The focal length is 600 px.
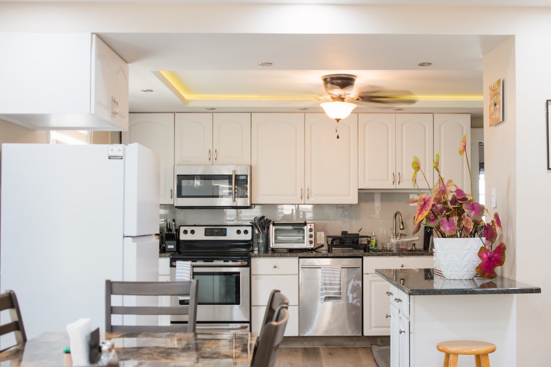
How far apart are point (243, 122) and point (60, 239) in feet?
9.95

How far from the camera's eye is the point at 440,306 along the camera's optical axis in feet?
10.2

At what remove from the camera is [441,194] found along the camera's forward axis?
3.26m

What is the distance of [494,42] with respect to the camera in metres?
3.46

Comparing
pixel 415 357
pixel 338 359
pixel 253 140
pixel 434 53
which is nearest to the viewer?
pixel 415 357

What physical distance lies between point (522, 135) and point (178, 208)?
3.95 metres

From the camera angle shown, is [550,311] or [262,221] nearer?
[550,311]

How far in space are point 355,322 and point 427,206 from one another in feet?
8.50

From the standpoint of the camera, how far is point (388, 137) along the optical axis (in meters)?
5.98

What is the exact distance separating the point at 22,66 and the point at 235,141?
2886 millimetres

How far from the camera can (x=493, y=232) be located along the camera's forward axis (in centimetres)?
323

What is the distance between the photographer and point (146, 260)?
3422 mm

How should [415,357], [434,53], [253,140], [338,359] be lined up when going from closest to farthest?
[415,357], [434,53], [338,359], [253,140]

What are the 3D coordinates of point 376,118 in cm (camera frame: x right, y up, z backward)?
(101, 65, -600)

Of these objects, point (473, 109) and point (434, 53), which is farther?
point (473, 109)

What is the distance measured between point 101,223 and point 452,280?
6.30 ft

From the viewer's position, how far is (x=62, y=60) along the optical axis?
3327 mm

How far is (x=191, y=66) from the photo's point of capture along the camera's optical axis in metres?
4.13

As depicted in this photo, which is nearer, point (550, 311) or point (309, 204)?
point (550, 311)

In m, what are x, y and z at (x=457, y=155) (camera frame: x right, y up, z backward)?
(1.81, 0.28, -5.92)

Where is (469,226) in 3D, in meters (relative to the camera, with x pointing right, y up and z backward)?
(1.07, -0.24, -3.23)

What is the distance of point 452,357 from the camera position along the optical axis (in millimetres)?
2751

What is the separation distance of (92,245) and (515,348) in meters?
2.34
